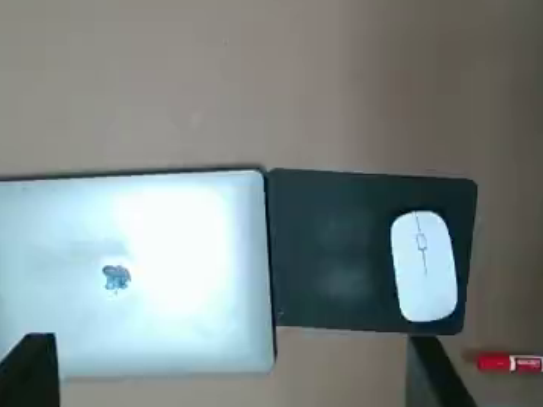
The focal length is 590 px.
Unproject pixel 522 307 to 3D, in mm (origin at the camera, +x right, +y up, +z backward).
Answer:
(255, -105, -612)

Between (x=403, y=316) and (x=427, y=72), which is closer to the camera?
(x=427, y=72)

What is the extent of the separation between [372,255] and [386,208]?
0.050 meters

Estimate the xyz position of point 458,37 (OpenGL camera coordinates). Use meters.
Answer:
(0.178, 0.158, -0.552)

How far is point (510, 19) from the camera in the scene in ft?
1.793

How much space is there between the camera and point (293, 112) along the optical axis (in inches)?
22.59

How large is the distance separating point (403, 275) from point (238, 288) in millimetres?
163

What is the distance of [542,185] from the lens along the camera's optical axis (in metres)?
0.583

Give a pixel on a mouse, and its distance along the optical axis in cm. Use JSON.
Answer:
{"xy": [423, 262], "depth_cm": 57.7}

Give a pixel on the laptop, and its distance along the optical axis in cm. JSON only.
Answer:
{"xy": [118, 272], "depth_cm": 60.5}

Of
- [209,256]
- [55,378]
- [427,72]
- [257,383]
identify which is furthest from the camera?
[257,383]

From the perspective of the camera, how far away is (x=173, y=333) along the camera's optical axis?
2.030 feet

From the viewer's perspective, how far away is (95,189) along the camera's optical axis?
58.7 centimetres

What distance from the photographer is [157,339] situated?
621 mm

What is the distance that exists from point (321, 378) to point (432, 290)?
6.04 inches

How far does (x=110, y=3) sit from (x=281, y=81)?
18.1 cm

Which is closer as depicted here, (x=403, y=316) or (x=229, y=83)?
(x=229, y=83)

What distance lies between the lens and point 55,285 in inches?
24.08

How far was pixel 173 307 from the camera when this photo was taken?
24.11 inches
